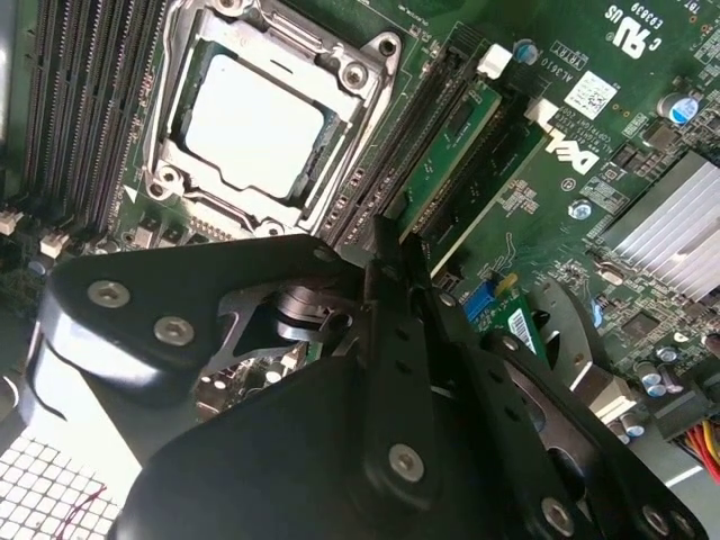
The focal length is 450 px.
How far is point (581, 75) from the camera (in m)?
0.146
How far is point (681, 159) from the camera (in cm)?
15.6
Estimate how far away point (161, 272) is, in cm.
8.4
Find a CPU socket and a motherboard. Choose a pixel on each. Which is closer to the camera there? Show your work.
CPU socket: pixel (268, 107), depth ≈ 15.6 cm
Motherboard: pixel (536, 135), depth ≈ 13.0 cm
Comparison: 13.0 < 15.6
Closer: motherboard
